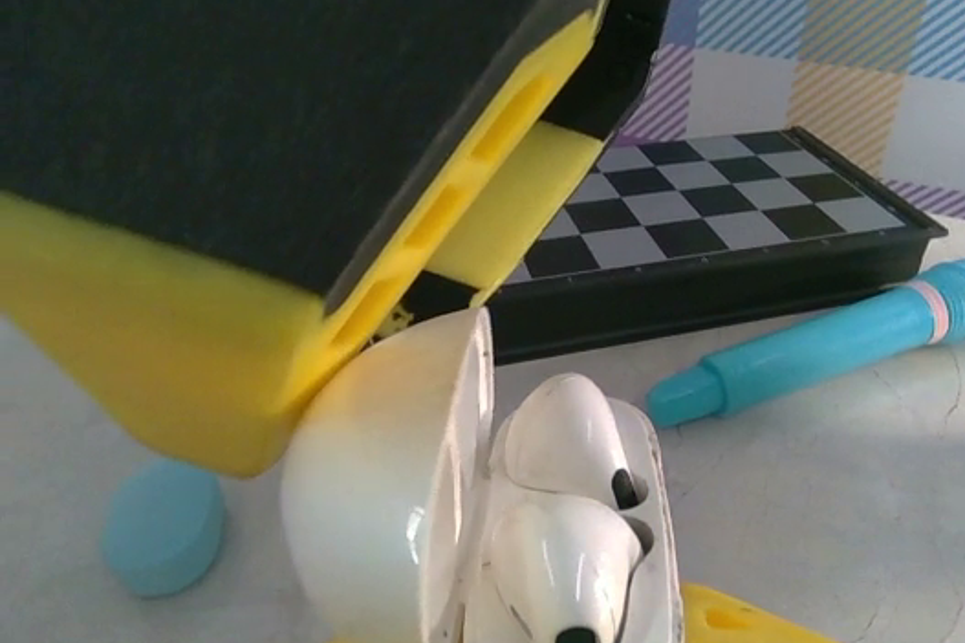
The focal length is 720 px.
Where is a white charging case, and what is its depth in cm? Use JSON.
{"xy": [396, 488], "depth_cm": 5.7}
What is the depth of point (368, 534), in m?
0.055
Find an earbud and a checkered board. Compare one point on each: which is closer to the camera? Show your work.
Earbud: pixel (563, 552), depth ≈ 5.9 cm
Checkered board: pixel (682, 235), depth ≈ 43.1 cm
Depths: 5.9 < 43.1
Closer: earbud
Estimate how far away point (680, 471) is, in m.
0.338
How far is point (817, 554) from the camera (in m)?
0.303
